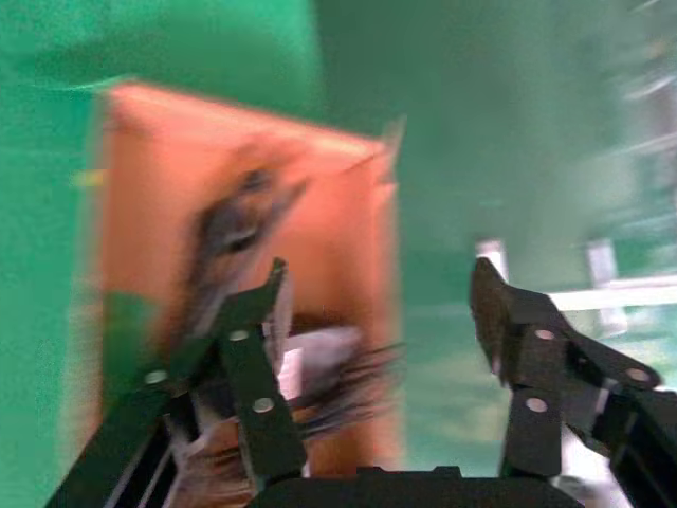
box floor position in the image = (344, 189)
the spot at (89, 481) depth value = 3.0 inches.
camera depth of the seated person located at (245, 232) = Not in frame.
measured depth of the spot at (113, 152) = 12.1 inches.
